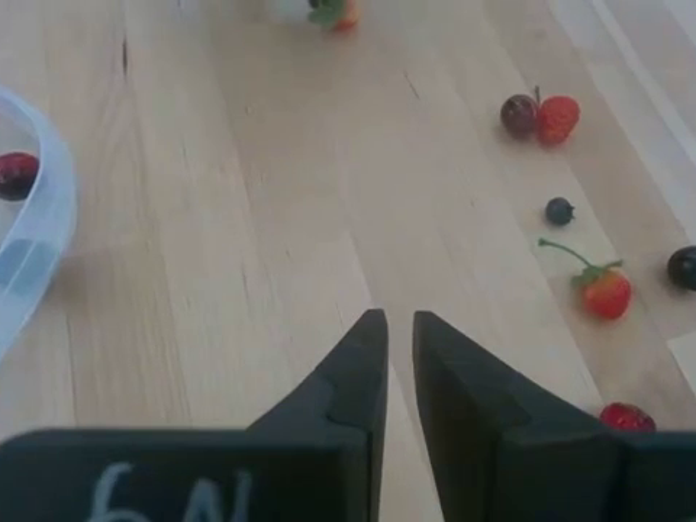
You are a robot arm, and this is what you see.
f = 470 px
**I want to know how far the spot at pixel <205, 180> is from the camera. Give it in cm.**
25.8 cm

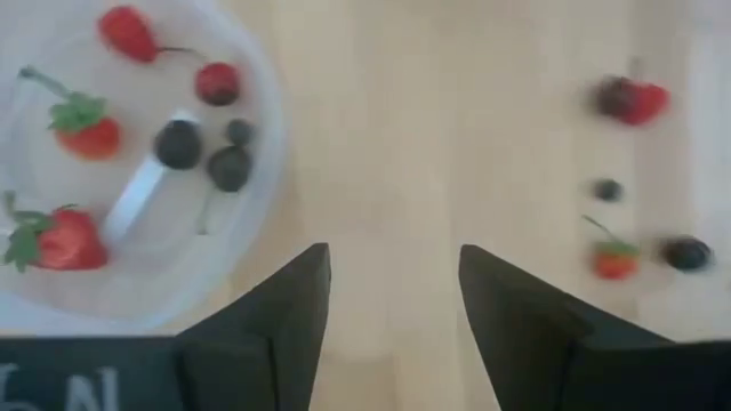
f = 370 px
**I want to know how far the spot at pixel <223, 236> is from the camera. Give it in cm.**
22.5 cm

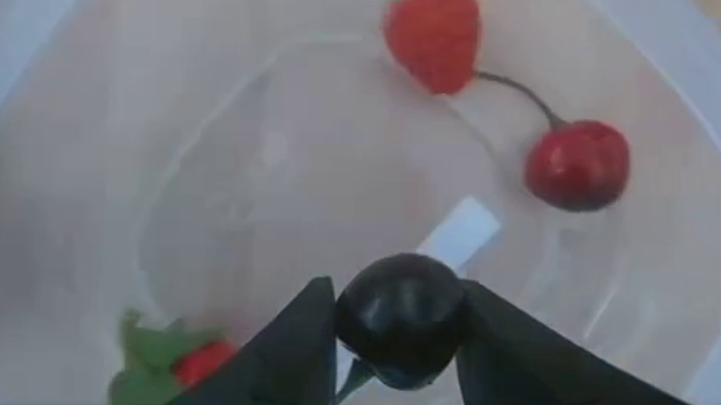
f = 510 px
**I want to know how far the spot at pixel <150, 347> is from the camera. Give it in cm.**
15.1 cm

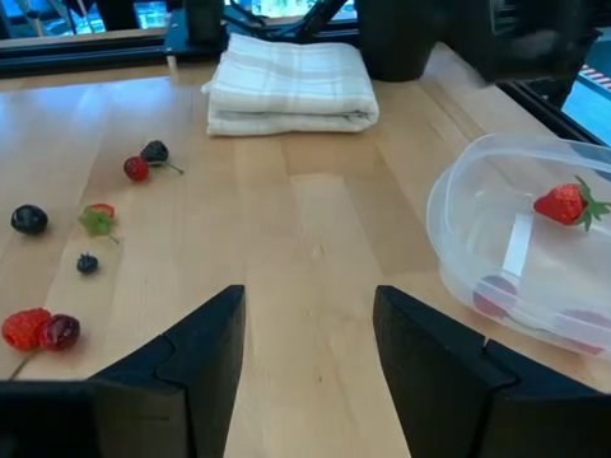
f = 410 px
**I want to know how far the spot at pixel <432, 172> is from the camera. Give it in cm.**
38.5 cm

